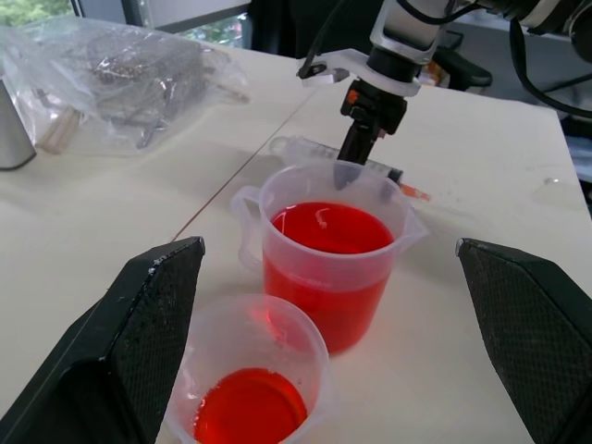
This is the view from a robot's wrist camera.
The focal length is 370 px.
Can you tell how far the spot at 346,351 is from the camera? Report lengths in inches. Round it. Answer in JSON.
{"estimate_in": 9}
Based on this photo, what's the distance between the spot at 346,351 and the spot at 161,138? Report lengths in inches. Round it. Answer in JSON.
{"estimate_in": 13}
Depth reading at the spot at 392,120? Report lengths in inches. Round it. Answer in JSON.
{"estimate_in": 13}
what's the real distance the spot at 532,345 to the spot at 42,92
Report lengths in inches. Round it. Answer in JSON.
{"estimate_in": 19}
